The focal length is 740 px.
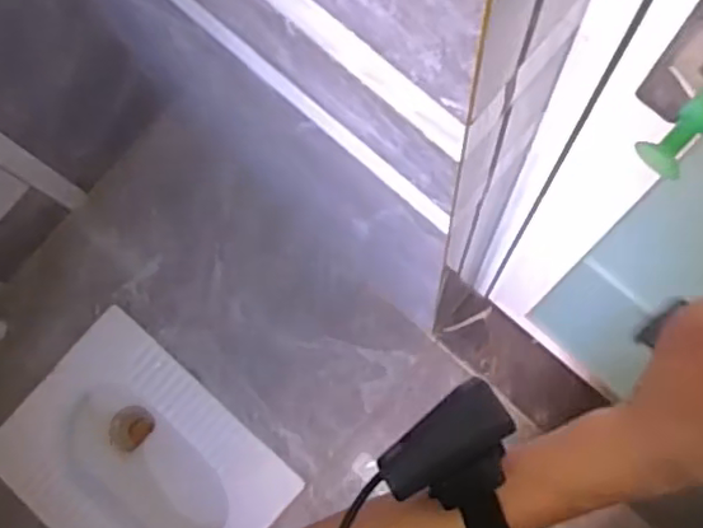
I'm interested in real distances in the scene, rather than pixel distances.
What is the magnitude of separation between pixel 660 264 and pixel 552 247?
1.626 feet

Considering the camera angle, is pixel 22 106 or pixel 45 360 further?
pixel 45 360

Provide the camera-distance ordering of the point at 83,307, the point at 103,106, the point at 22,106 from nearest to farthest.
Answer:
the point at 22,106, the point at 103,106, the point at 83,307

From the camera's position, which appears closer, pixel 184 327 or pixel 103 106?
pixel 103 106

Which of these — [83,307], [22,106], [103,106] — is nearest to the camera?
[22,106]

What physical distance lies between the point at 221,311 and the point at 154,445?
0.325 meters

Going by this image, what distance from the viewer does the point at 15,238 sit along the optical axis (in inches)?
57.30

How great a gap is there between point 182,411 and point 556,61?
3.752 ft

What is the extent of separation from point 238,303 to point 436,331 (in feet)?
1.352

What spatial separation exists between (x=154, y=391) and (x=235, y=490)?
0.266 meters

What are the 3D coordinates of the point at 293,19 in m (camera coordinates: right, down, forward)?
(-0.041, -0.167, 0.538)

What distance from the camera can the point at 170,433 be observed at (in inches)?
59.18

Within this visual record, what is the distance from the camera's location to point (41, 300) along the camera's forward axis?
149.0 cm

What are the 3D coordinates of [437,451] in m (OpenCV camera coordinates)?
(0.043, 0.094, 0.355)

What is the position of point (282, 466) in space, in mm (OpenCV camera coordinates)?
(-138, 410, 1443)

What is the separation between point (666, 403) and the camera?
0.344 m

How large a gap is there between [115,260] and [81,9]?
52.2cm

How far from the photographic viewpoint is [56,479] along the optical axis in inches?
60.16

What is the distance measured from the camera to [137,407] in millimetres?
1672

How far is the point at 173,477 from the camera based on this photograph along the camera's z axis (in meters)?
1.490

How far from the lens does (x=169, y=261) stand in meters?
1.533

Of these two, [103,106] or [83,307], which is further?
[83,307]

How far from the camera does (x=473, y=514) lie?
357mm
